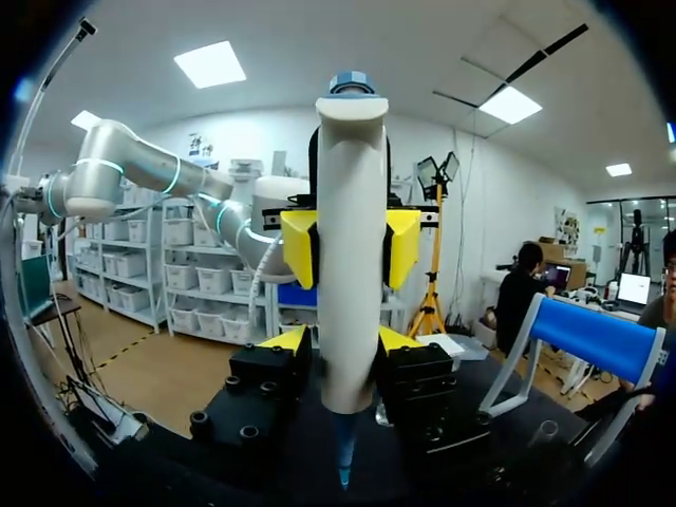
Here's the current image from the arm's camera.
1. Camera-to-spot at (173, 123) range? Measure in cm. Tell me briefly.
Its depth is about 206 cm.
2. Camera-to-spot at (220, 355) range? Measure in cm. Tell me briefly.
Its depth is about 161 cm.
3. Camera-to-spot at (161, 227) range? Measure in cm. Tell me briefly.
Its depth is about 187 cm.
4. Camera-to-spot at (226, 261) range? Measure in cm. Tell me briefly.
Its depth is about 213 cm.
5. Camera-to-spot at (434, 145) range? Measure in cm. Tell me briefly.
Its depth is about 236 cm.
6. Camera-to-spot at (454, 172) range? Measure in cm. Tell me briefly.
Its depth is about 170 cm.
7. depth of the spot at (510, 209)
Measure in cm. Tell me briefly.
Around 249 cm.
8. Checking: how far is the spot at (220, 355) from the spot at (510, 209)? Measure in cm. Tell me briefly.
approx 390 cm
